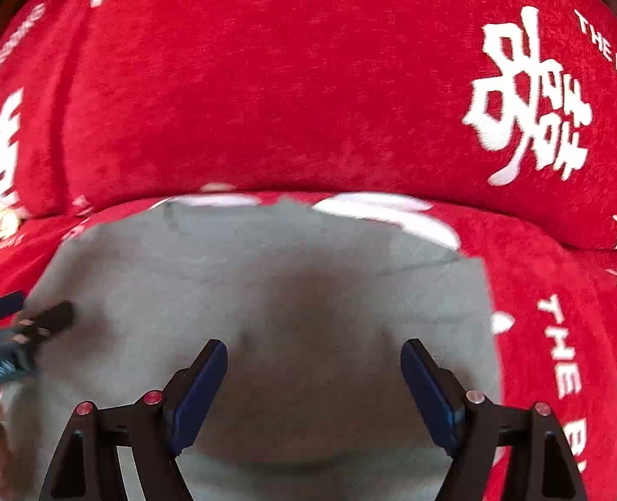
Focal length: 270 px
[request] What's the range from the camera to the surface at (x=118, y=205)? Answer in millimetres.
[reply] Approximately 296 mm
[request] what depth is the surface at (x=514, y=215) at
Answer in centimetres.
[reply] Approximately 24.6 cm
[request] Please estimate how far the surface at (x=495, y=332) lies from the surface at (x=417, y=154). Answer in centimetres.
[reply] Approximately 16.6 cm
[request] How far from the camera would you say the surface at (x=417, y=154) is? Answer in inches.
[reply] Approximately 8.7 in
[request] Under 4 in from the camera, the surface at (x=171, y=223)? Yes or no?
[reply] No
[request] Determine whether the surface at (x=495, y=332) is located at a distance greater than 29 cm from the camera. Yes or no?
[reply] No
